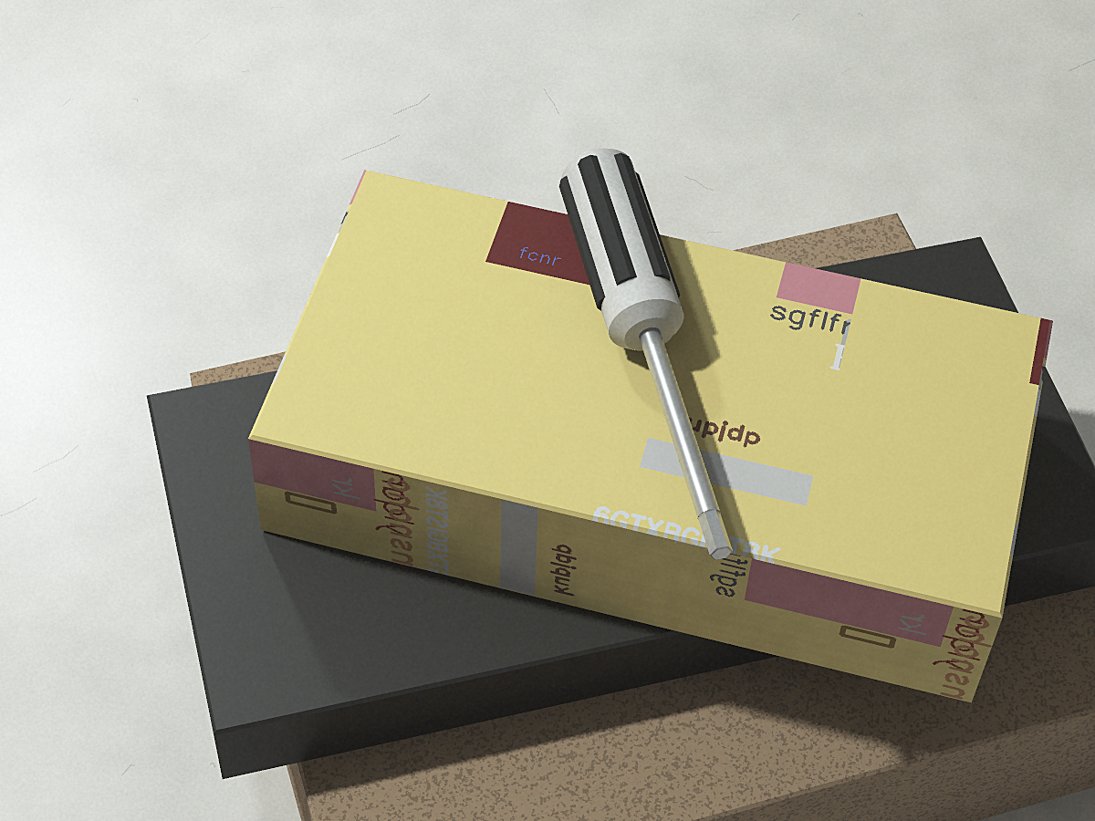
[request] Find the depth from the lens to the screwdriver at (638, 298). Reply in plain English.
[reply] It's 508 mm away.
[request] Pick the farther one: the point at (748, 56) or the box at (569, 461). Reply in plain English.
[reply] I think the point at (748, 56).
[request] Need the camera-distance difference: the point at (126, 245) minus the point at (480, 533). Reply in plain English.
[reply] Around 169 mm deeper.
